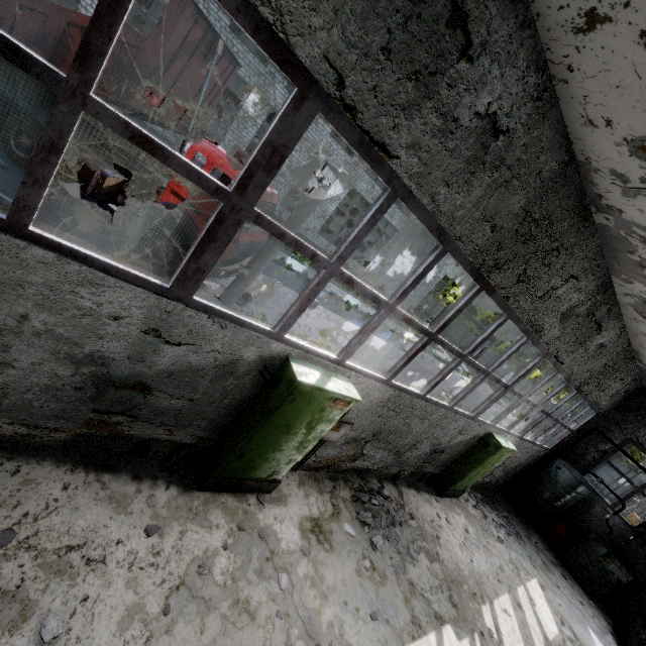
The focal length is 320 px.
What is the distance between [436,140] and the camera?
345 cm

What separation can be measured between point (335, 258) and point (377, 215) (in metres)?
0.69

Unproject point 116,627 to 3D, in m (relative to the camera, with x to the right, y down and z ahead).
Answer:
(-2.06, 3.04, 3.22)

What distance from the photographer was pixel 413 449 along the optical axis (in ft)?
26.8

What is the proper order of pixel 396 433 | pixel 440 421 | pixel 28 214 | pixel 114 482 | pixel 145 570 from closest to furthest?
pixel 28 214 < pixel 145 570 < pixel 114 482 < pixel 396 433 < pixel 440 421

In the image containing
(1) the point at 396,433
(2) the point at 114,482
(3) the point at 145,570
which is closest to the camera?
(3) the point at 145,570

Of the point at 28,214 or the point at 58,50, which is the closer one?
the point at 28,214

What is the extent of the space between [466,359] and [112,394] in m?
6.06

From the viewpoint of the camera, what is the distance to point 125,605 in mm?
3393

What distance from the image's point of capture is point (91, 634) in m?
3.08

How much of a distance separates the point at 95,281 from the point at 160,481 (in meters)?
3.11

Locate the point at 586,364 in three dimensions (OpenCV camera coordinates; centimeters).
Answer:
(742, 118, 909)

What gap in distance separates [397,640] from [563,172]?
24.5ft

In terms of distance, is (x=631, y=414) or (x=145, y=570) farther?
(x=631, y=414)

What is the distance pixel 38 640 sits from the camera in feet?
9.35

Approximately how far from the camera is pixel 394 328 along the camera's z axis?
2681cm

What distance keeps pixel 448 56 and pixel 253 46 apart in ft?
121

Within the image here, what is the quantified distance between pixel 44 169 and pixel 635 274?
840cm

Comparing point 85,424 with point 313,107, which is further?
point 85,424

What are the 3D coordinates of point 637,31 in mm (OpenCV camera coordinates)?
(2477, -2294, 2545)

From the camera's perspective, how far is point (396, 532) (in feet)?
23.5

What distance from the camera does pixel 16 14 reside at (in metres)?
7.44

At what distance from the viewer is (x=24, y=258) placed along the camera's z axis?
2.73 m
